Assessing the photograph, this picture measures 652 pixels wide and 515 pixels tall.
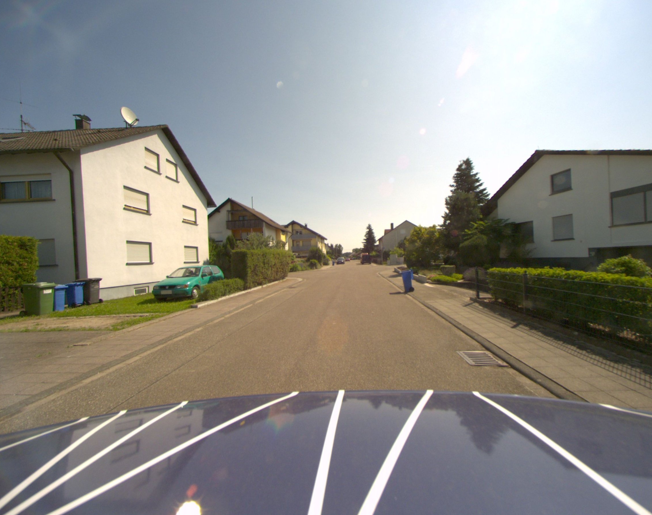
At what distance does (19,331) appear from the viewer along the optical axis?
7746 millimetres

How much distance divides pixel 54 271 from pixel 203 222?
10081mm

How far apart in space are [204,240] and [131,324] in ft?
47.3

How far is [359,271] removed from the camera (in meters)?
28.1

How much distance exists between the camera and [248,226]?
3898cm

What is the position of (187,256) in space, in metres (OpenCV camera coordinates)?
(-9.69, -0.02, 19.12)

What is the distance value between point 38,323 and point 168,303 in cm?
358

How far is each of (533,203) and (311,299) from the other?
15.7m

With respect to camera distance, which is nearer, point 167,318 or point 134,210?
point 167,318

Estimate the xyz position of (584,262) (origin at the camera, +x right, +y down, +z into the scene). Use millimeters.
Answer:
(13803, 270, 13061)

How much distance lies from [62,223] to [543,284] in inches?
680

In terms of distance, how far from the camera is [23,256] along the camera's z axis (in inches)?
399

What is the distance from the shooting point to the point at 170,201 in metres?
17.6

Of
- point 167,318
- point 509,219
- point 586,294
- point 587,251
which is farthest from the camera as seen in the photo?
point 509,219

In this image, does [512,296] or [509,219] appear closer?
[512,296]

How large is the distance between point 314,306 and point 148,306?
22.3 ft

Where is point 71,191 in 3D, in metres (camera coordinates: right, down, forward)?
(-10.74, -2.77, 11.85)

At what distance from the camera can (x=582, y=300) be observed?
4.24 m

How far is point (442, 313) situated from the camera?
702 centimetres

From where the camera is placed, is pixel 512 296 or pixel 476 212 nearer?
pixel 512 296

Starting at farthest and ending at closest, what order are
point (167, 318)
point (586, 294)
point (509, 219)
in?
point (509, 219) → point (167, 318) → point (586, 294)

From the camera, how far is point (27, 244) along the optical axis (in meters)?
10.3

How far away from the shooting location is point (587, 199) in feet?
41.6
